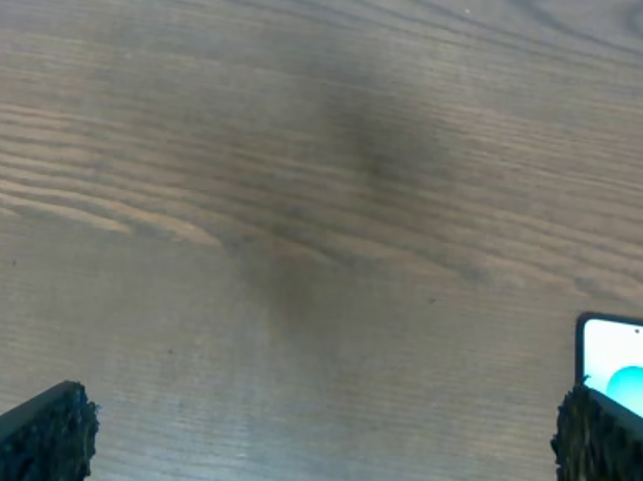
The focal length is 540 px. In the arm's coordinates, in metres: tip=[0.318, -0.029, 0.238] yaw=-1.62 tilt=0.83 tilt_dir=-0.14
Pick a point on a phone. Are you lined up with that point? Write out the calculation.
Phone: at (635, 361)
Spot straight below the gripper: (287, 426)
Offset right in the picture ≈ 0.223 m
Offset up in the picture ≈ 0.040 m
Picture right, in the arm's axes = (cos(yaw), sin(yaw)) = (cos(-1.62), sin(-1.62)) = (-0.049, -0.999)
Picture up, in the arm's axes = (-sin(yaw), cos(yaw)) = (0.999, -0.049)
Move = offset right · picture right + offset up · picture up = 0.223 · (-0.049, -0.999) + 0.040 · (0.999, -0.049) = (0.029, -0.225) m
New position = tip + move = (0.318, -0.029) + (0.029, -0.225) = (0.347, -0.254) m
Distance to move = √(0.029² + (-0.225)²) = 0.227 m
Lined up (within 0.02 m)? 0.227 ≥ 0.02, so no
